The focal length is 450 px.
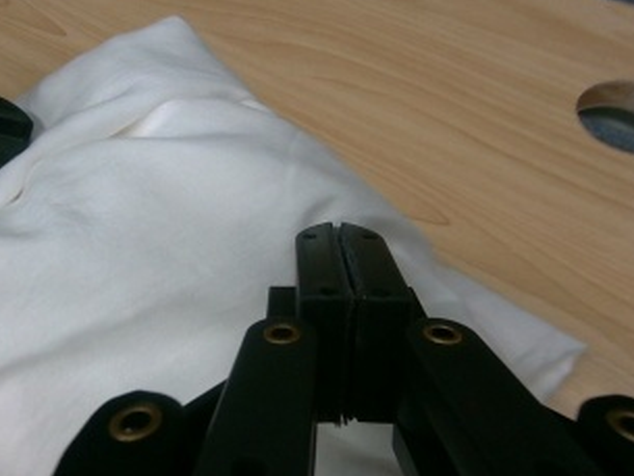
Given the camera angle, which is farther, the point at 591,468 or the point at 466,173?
the point at 466,173

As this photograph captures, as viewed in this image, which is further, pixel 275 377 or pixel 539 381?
pixel 539 381

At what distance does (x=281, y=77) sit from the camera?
0.25 meters

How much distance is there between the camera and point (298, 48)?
0.26 metres

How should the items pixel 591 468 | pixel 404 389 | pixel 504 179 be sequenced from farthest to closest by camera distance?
pixel 504 179, pixel 404 389, pixel 591 468

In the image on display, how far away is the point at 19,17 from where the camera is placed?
304 mm

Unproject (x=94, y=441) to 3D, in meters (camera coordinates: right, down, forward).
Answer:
(-0.028, 0.026, 0.054)

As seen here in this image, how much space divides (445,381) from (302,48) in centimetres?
24.1

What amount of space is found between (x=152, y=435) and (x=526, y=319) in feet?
0.48

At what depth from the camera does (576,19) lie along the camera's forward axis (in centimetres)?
26.2

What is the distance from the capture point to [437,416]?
61 millimetres

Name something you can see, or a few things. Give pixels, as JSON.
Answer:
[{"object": "flat cloth", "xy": [111, 265]}]

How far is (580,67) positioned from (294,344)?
0.801 ft

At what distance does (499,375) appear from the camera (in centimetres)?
6.4

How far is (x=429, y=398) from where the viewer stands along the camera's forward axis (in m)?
0.06

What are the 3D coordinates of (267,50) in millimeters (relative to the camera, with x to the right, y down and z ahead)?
(-30, -110, 265)

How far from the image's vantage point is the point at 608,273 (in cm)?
18.0

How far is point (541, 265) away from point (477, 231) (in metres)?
0.03
